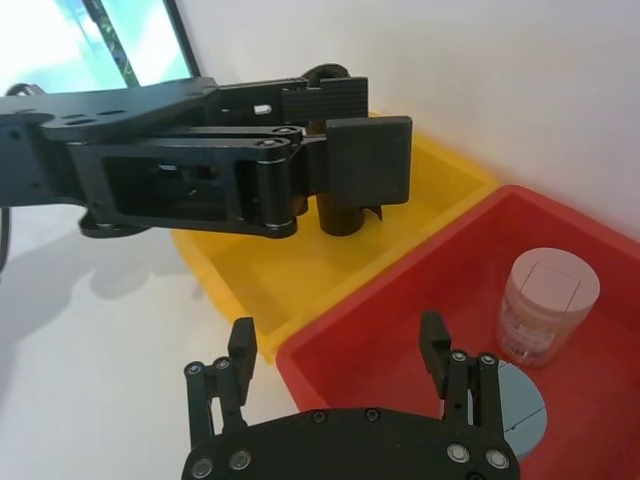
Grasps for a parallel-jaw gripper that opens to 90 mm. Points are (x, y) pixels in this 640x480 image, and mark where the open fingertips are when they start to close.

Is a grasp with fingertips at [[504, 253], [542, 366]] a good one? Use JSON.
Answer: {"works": true}

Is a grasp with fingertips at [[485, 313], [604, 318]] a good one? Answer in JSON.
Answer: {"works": true}

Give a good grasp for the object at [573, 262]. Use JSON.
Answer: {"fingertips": [[489, 280], [598, 332]]}

